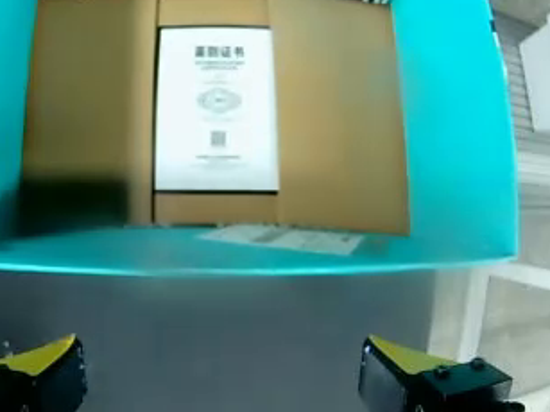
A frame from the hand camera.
camera depth of the white paper card at <214, 70> (cm):
34.4
the white paper card at <214, 70> physical width (cm):
11.1
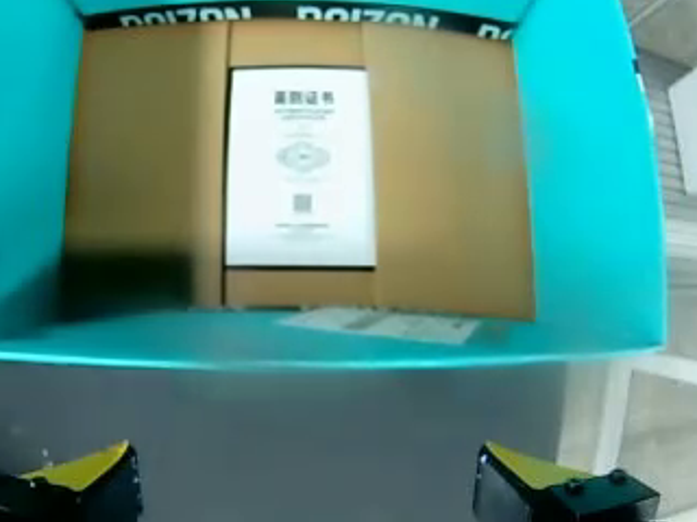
camera depth of the white paper card at <301, 212> (cm):
34.6
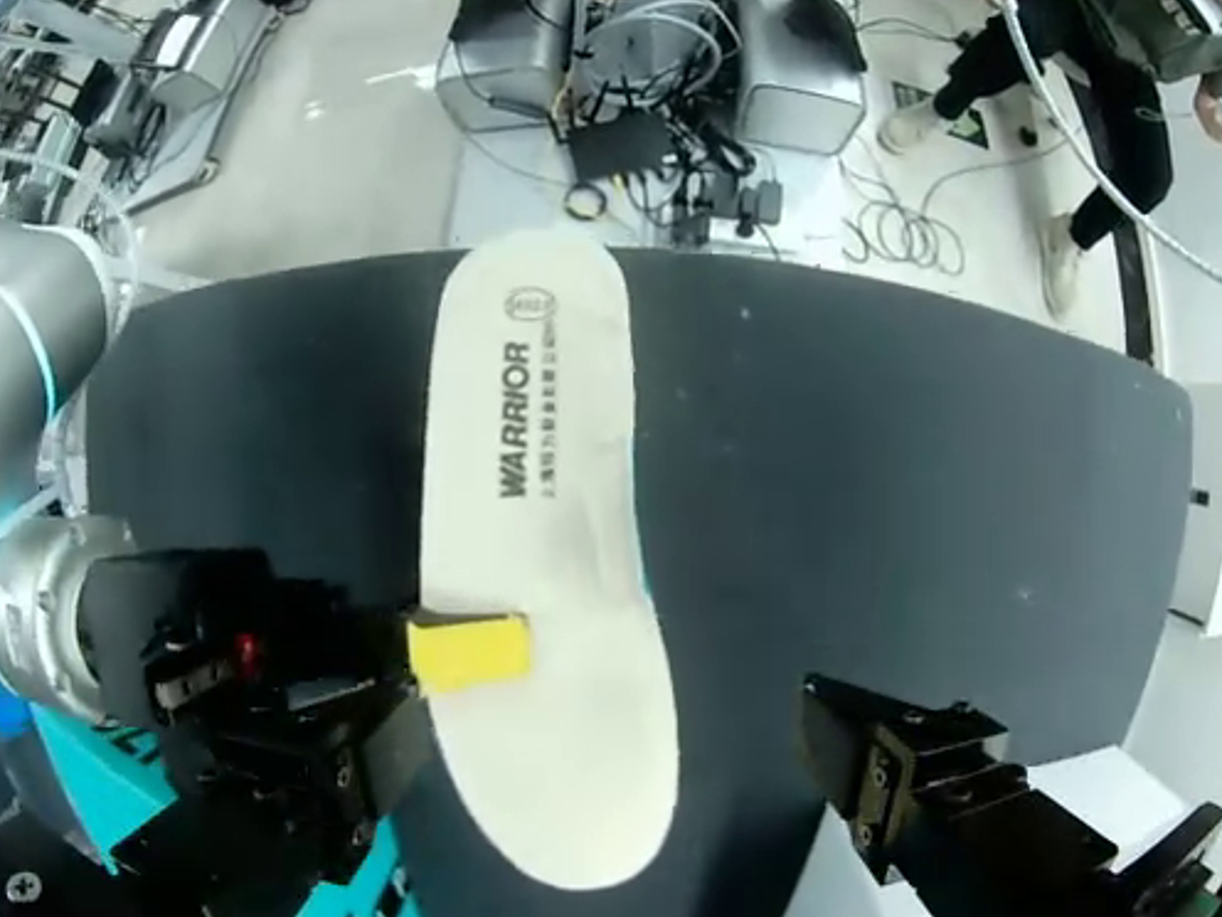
camera depth of the insole (cm):
16.5
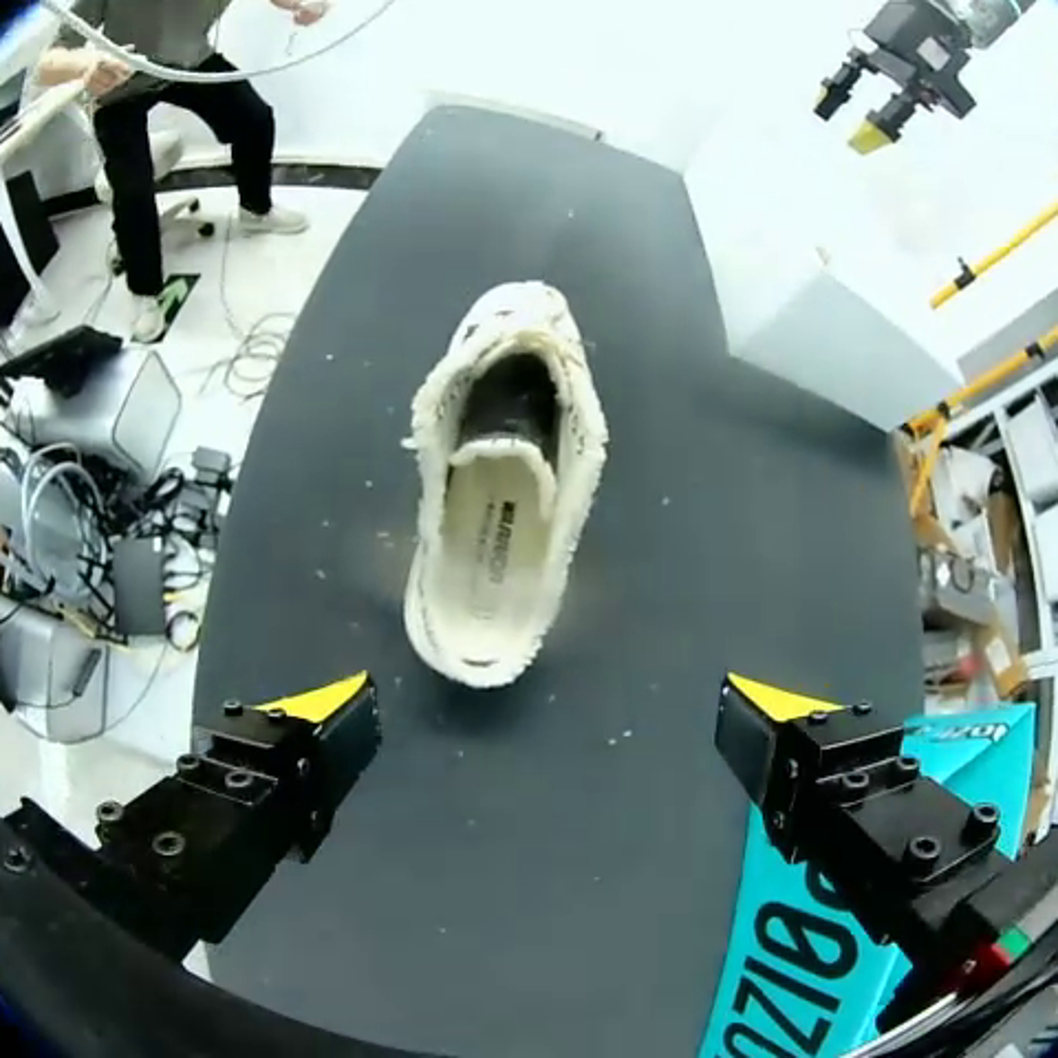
camera depth of the shoe at <510, 435> (cm):
21.5
